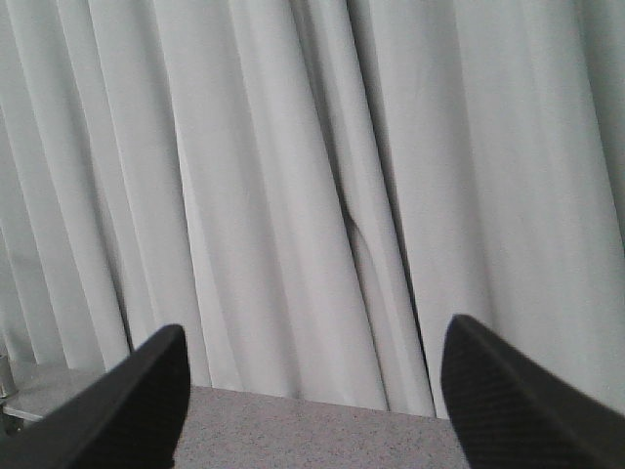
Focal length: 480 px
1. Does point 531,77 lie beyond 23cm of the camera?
yes
